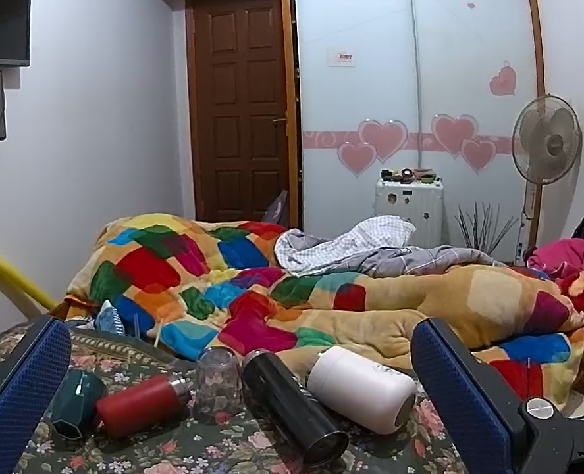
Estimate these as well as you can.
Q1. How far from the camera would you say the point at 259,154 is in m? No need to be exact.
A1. About 3.1 metres

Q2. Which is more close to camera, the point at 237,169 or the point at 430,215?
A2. The point at 430,215

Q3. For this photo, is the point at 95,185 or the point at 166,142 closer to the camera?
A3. The point at 95,185

